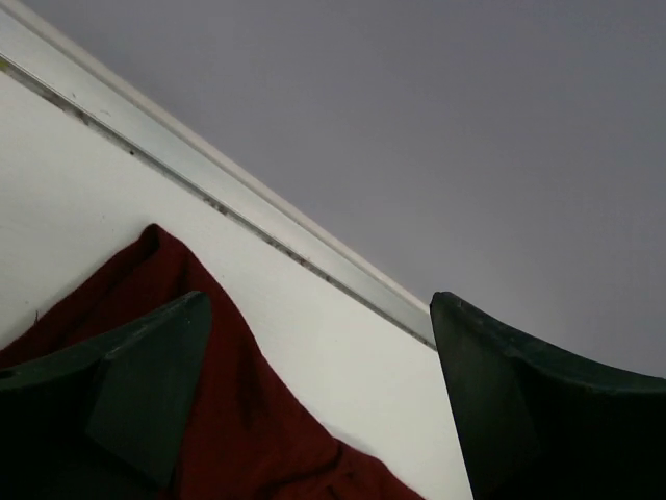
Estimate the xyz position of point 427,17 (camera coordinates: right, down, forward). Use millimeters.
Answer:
(32, -85, 144)

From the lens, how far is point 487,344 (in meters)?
0.096

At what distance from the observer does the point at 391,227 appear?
11.11 inches

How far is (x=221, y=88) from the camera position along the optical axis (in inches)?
7.98

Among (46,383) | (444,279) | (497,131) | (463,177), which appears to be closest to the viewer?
(46,383)

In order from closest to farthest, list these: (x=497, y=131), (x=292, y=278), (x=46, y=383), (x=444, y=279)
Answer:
(x=46, y=383) < (x=497, y=131) < (x=292, y=278) < (x=444, y=279)

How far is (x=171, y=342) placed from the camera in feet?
0.376

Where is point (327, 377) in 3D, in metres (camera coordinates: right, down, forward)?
(-0.006, 0.087, 0.293)

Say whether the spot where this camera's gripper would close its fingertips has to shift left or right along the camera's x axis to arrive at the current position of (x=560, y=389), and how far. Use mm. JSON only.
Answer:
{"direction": "right", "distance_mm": 42}

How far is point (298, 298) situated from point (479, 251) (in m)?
0.127

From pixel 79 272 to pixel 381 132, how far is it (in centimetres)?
15.9

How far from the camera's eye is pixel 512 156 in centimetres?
19.2

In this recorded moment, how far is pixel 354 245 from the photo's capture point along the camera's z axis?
0.327 m

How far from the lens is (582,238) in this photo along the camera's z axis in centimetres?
23.4

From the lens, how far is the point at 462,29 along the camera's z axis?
0.145 metres

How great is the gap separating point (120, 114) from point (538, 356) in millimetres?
225

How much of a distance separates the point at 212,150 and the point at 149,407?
186 millimetres

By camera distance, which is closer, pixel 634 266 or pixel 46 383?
pixel 46 383

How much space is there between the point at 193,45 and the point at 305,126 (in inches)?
2.48

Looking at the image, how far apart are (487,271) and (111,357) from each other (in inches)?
10.37

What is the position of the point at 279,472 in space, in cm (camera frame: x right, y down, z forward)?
(-3.5, 13.5, 25.2)

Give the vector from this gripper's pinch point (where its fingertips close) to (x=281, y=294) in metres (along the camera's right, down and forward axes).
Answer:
(-0.031, 0.009, 0.123)

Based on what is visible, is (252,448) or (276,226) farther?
(276,226)

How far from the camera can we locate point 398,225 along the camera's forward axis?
27.6 cm

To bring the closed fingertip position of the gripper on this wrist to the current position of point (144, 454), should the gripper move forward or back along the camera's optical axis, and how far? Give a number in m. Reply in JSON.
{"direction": "back", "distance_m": 0.051}

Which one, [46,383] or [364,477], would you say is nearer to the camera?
[46,383]

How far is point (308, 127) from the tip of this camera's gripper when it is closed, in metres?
0.103
